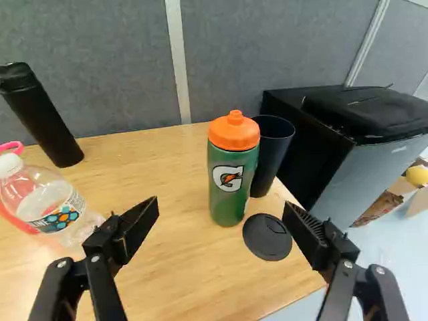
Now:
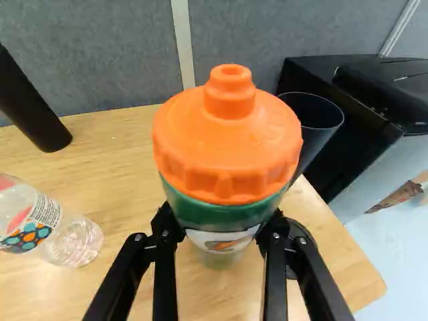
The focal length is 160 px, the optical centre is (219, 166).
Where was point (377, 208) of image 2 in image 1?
[364, 220]
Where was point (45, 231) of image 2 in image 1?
[75, 215]
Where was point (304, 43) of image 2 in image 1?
[279, 78]
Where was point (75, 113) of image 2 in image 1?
[86, 136]
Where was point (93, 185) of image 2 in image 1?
[102, 193]
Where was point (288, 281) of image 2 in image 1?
[267, 262]
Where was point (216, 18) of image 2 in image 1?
[206, 62]
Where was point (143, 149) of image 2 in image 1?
[147, 163]
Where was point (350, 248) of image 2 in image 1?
hidden
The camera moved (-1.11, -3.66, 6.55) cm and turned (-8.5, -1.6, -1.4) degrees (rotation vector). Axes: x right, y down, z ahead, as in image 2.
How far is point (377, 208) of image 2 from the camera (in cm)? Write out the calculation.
Same point in image 1: (364, 220)
Lens distortion: small
With the camera's turn undone = (364, 220) rotated by (8.5, 1.6, 1.4) degrees = (365, 199)
Disparity in x = 365 - 377 = -12 px
Pixels from centre = 365 - 219 = 146 px
Depth = (focal length × move right - pixels from centre × move ahead) / disparity = (160 × (-1.11) - 146 × 6.55) / (-12) = (-177.6 - 956.3) / (-12) = -1133.9 / (-12) = 94.5 cm
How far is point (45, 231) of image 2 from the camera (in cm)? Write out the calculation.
Same point in image 1: (75, 215)
Lens distortion: too large to triangulate
Depth ≈ 15.4 cm
